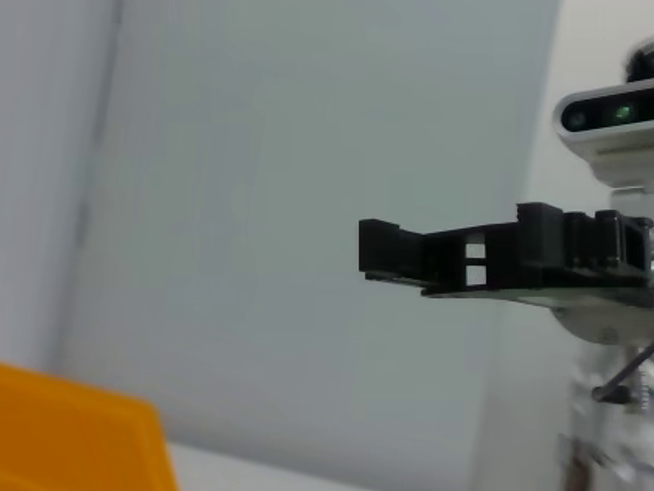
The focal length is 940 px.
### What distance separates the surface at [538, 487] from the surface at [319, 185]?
192.5 centimeters

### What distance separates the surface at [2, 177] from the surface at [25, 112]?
5.7 centimeters

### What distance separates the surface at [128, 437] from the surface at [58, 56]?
38.3 centimeters

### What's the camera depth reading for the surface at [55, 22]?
74.5 centimeters

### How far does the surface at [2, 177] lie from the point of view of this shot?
71.1 centimeters

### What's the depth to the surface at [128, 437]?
50.6 centimeters

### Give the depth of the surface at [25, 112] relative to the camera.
72.7 centimeters

